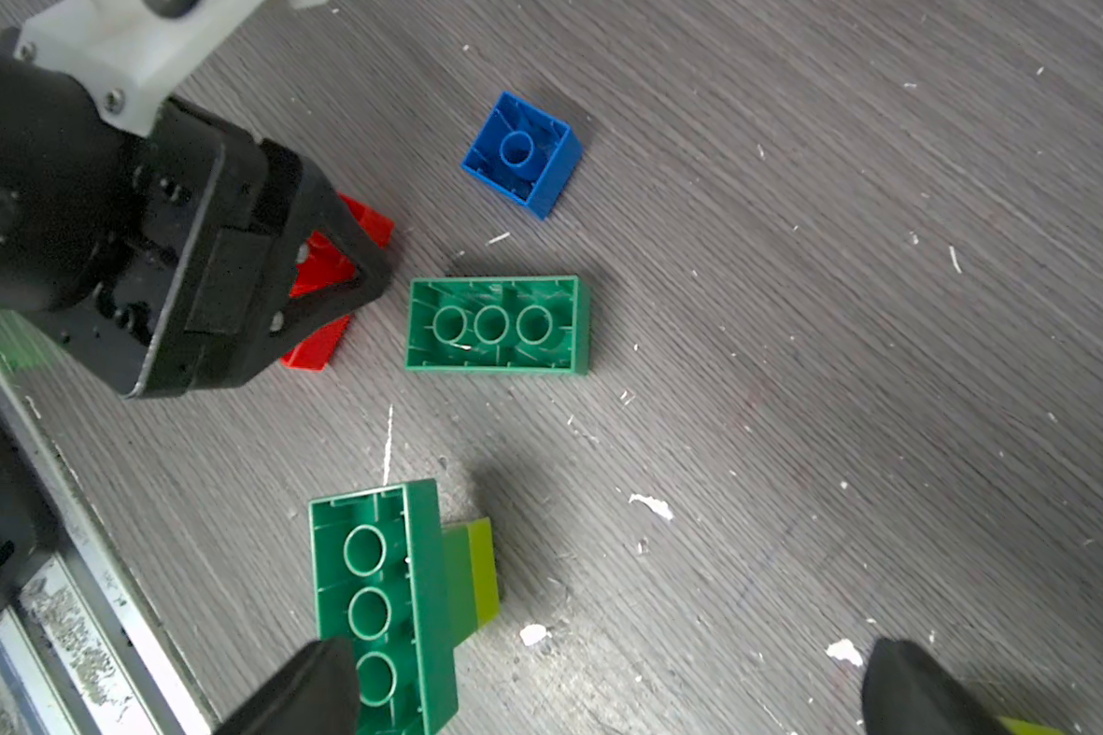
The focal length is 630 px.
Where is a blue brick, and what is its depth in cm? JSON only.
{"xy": [527, 149], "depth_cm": 23.8}
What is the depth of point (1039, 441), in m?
0.20
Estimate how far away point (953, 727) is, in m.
0.07
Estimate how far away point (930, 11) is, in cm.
22.9
